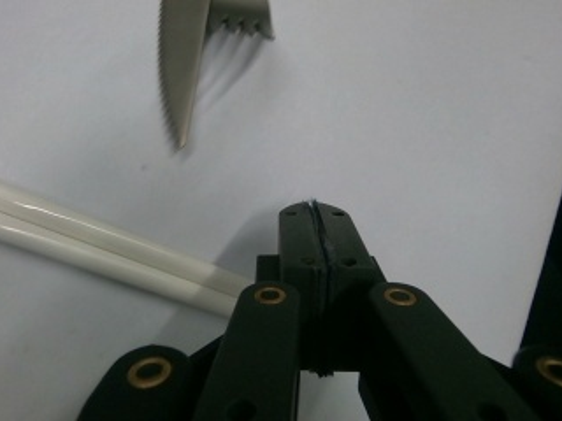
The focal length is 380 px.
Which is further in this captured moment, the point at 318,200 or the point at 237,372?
the point at 318,200

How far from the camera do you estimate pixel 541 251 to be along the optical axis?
0.135 m

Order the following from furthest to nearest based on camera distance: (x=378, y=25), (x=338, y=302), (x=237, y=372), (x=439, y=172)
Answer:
(x=378, y=25)
(x=439, y=172)
(x=338, y=302)
(x=237, y=372)

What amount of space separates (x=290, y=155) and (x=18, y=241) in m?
0.084

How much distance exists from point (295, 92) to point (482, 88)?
3.27 inches

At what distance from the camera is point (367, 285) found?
78 mm

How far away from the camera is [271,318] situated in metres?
0.066

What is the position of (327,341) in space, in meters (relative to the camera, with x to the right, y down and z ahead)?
(0.010, 0.028, 0.080)

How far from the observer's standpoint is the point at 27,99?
11.8 centimetres

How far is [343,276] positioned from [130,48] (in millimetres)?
111

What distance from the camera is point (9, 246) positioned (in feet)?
0.332

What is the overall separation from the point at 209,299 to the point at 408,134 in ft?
0.323

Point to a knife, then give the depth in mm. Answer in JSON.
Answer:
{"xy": [181, 60], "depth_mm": 130}

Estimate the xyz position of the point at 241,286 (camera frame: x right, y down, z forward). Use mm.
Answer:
(-9, 18, 90)

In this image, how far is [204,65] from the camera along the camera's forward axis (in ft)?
0.440

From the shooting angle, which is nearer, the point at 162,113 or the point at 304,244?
the point at 304,244

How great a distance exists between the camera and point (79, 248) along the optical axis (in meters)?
0.103

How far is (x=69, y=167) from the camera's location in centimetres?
11.2
